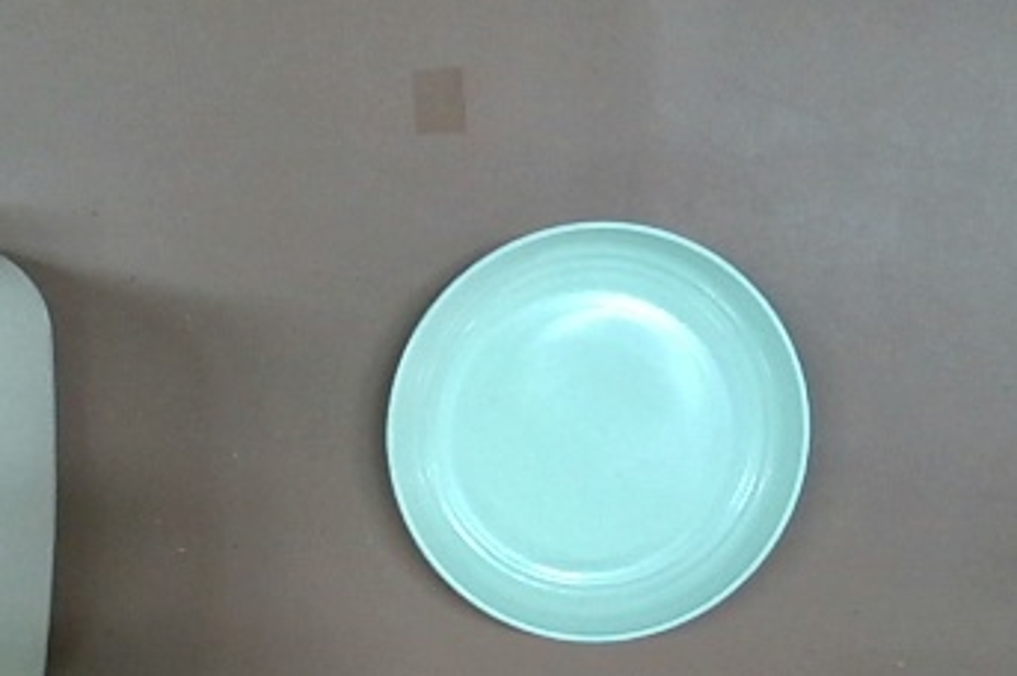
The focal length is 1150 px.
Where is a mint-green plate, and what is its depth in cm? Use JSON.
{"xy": [600, 401], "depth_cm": 55.3}
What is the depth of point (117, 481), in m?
0.56
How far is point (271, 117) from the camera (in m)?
0.54
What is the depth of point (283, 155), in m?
0.54
